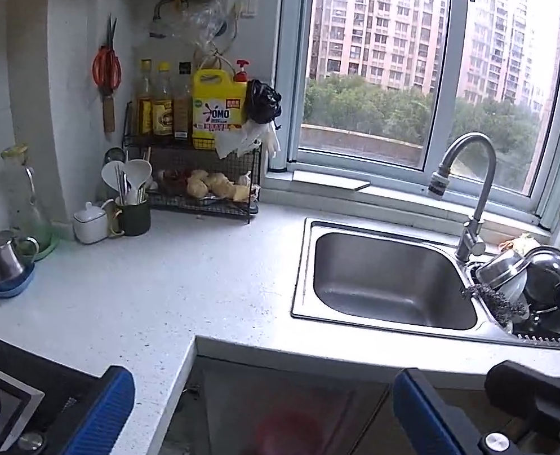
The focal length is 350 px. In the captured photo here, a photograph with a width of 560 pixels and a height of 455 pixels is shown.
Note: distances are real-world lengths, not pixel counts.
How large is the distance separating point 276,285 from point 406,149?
667 mm

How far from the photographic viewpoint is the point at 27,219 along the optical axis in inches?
24.28

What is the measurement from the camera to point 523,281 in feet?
2.21

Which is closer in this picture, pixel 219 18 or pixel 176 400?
pixel 176 400

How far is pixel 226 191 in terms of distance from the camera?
0.87 metres

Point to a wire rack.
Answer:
[200, 186]

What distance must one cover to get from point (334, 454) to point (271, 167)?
81.8 cm

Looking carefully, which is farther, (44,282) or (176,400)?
(44,282)

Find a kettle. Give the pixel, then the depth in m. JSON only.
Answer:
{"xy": [3, 254], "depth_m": 0.523}

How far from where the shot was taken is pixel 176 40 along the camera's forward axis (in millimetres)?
776

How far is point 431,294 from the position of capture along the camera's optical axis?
3.002 feet

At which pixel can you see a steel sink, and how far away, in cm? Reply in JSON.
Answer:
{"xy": [385, 284], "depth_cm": 96.5}

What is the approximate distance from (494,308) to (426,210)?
402 millimetres

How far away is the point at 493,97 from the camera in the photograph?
0.92 meters

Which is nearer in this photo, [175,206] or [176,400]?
[176,400]

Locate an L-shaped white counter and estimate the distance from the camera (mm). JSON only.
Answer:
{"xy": [164, 300], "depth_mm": 595}

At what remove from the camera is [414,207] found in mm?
987

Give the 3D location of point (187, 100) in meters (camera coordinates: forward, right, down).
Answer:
(0.831, -0.231, -0.334)

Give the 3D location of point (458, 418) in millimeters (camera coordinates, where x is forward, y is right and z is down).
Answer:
(75, 50, 50)

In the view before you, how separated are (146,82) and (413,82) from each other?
0.77m

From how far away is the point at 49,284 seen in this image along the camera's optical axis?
1.926ft
